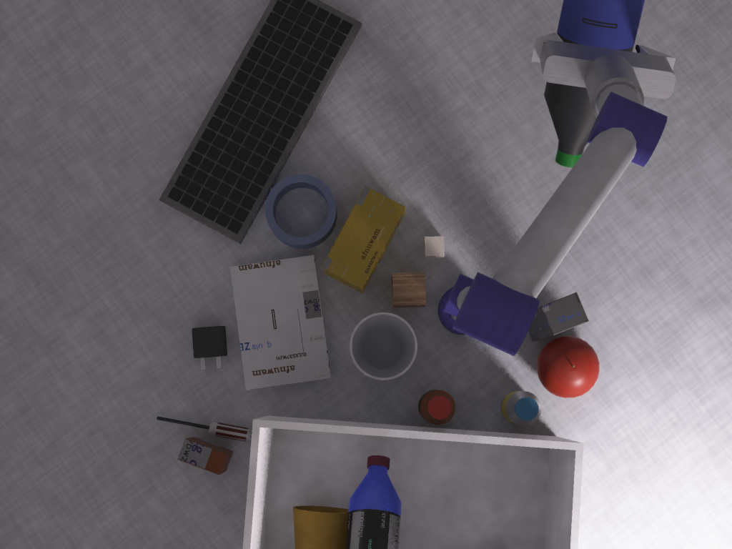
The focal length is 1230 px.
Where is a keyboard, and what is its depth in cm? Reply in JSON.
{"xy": [260, 114], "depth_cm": 173.1}
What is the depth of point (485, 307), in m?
1.005
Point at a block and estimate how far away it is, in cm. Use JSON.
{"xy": [434, 246], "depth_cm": 170.2}
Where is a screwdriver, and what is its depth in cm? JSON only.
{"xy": [218, 429], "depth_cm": 169.0}
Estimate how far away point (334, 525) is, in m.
1.615
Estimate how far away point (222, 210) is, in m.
1.718
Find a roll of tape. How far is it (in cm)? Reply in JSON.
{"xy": [294, 184], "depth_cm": 170.5}
